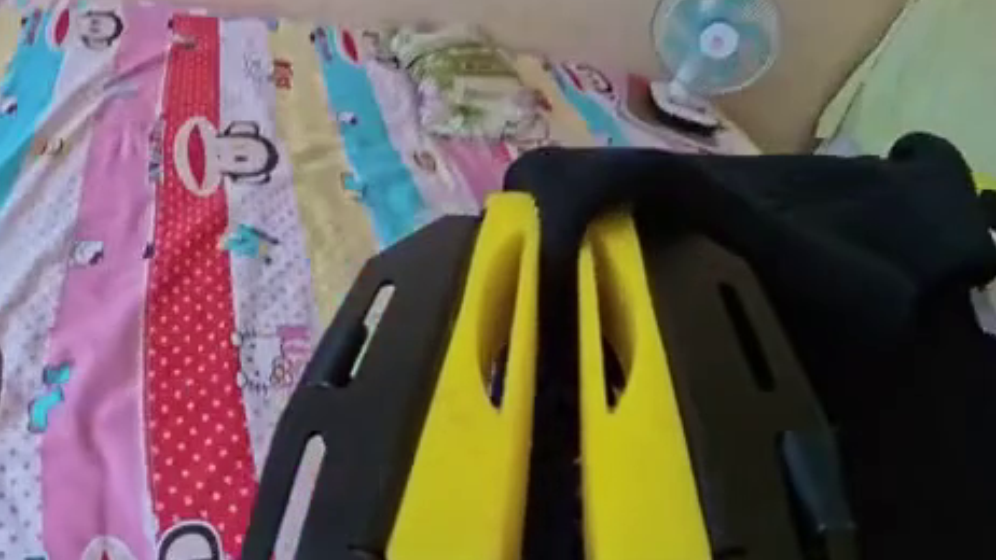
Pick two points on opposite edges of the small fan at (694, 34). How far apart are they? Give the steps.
Physical size ≈ 31.4 cm
Opposite edges: (658, 4), (751, 82)
Size in the image = √((751 - 658)² + (82 - 4)²) = 121 px
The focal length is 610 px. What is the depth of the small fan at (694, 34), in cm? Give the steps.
Distance = focal length × physical size / size in the image = 610 × 31.4 / 121 = 158.3 cm
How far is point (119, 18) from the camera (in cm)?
101.1
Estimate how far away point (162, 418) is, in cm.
49.1
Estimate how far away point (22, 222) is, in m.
0.574
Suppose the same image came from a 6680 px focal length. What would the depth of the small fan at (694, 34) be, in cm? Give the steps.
Distance = focal length × physical size / size in the image = 6680 × 31.4 / 121 = 1733.5 cm
